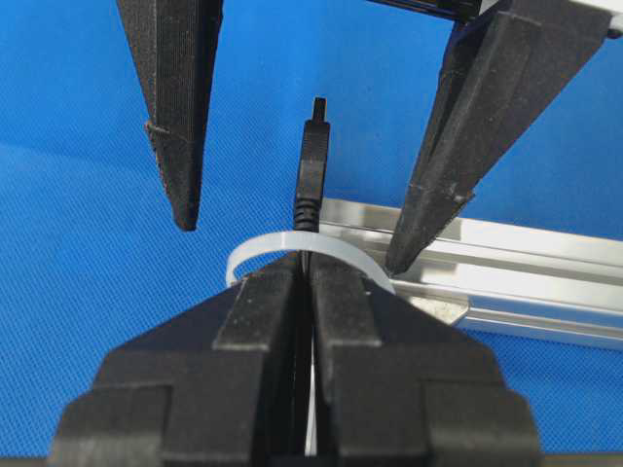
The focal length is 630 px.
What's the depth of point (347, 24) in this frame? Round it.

28 cm

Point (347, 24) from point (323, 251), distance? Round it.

16 cm

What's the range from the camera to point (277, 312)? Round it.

10 cm

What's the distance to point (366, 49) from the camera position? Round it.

28 cm

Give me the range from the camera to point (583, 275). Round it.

20 cm

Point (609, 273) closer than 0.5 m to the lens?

yes

